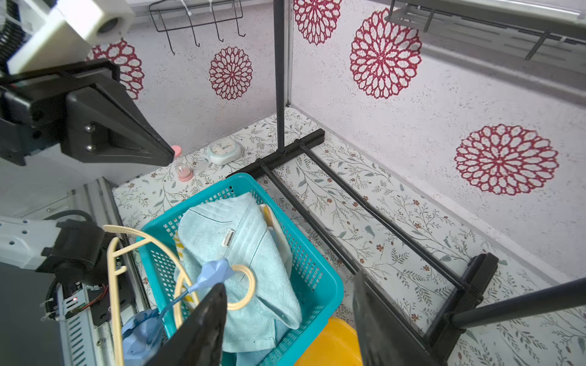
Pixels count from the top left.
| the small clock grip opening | 109 millimetres |
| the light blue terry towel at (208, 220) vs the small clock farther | the small clock |
